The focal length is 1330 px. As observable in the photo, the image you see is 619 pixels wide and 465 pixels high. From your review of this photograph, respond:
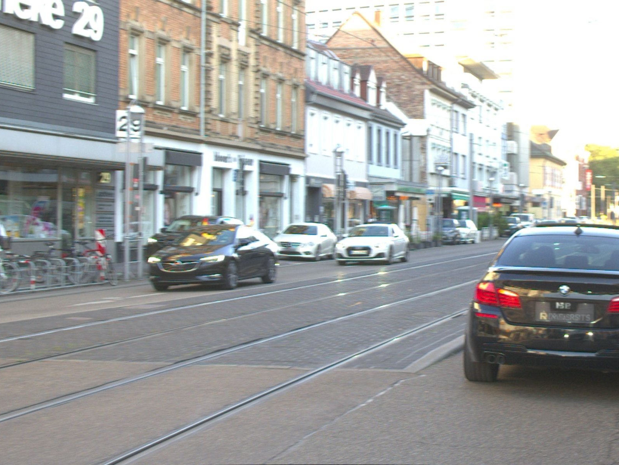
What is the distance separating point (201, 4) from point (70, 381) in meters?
36.5

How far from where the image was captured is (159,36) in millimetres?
43886

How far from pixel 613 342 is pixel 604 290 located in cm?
42

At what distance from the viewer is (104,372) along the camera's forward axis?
12.7 meters

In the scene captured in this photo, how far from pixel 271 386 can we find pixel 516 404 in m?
2.20

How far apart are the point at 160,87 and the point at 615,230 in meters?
33.0

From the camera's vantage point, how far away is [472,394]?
1154 cm

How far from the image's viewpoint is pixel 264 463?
324 inches

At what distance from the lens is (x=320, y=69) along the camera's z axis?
2572 inches

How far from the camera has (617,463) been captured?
8608mm

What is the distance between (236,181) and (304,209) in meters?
10.1

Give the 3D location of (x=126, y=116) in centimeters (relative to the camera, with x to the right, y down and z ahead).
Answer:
(-571, -358, 4136)

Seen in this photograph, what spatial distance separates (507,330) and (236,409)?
2.31 m

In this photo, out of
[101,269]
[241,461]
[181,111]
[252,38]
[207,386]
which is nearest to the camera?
[241,461]

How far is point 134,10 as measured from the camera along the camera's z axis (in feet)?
138

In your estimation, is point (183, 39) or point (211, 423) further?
point (183, 39)

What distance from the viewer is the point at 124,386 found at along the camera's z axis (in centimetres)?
1179

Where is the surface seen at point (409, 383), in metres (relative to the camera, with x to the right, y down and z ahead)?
(0.91, 1.37, 12.09)

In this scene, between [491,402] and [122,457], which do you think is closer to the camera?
[122,457]

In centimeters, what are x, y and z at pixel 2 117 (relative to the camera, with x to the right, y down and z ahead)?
(-786, -291, 3396)

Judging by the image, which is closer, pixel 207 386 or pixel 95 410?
pixel 95 410

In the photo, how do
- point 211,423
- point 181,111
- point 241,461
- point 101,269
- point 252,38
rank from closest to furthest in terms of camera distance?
point 241,461, point 211,423, point 101,269, point 181,111, point 252,38

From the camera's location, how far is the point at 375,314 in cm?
2065
